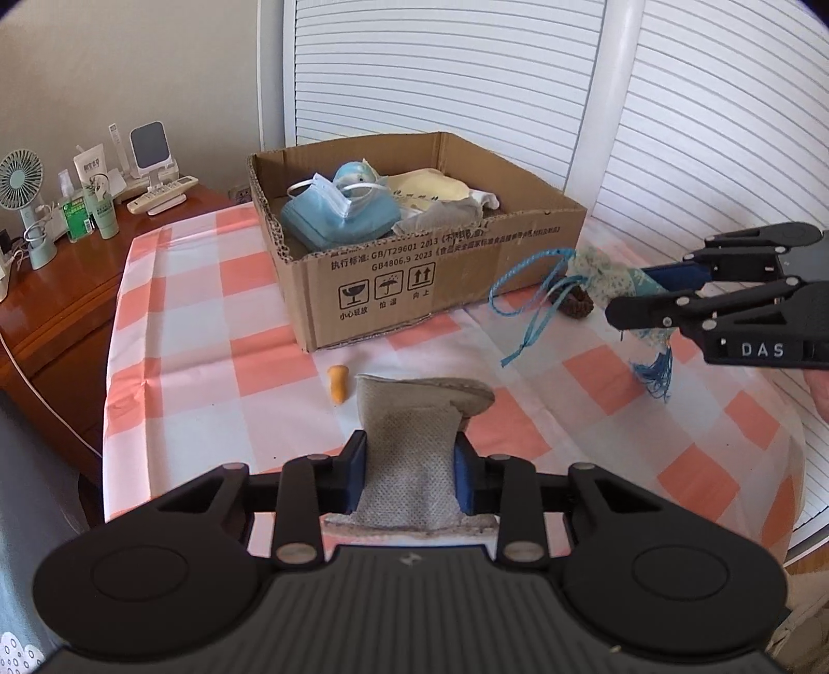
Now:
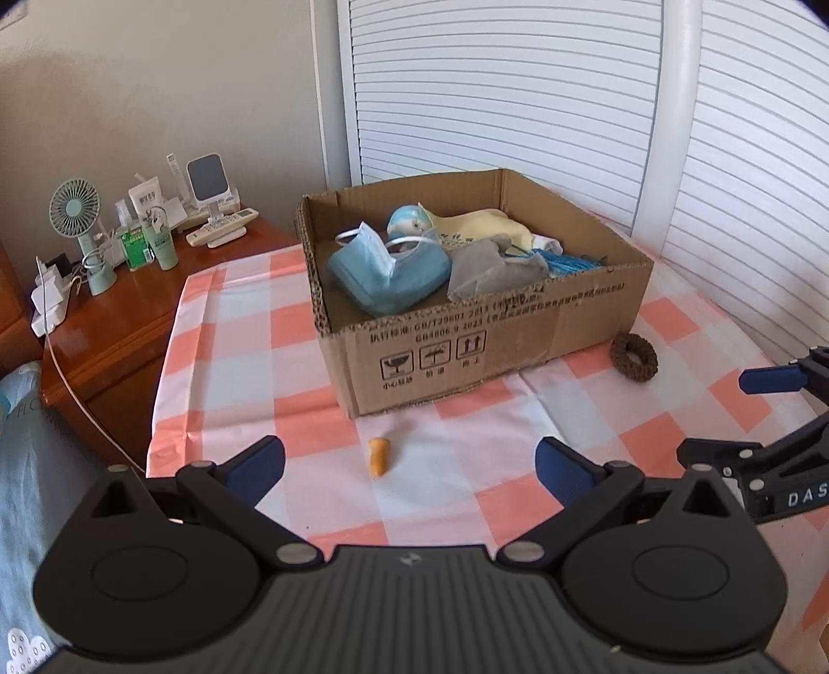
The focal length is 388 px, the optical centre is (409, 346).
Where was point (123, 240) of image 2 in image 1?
[64, 211]
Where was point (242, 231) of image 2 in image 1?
[182, 198]
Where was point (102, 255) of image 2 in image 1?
[43, 228]
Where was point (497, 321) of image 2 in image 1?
[445, 254]
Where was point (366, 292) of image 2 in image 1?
[320, 235]
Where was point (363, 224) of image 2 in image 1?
[316, 175]
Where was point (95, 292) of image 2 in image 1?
[35, 266]
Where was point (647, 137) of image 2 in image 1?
[581, 108]
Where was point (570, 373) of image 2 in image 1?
[511, 308]
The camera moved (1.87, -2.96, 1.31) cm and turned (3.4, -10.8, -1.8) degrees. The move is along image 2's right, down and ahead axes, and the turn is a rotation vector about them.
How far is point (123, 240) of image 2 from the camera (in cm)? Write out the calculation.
In image 1: (64, 211)
Lens distortion: too large to triangulate
Estimated depth ≈ 50.7 cm
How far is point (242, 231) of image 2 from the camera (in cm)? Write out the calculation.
In image 1: (182, 198)
Lens distortion: too large to triangulate
Estimated depth ≈ 60.1 cm
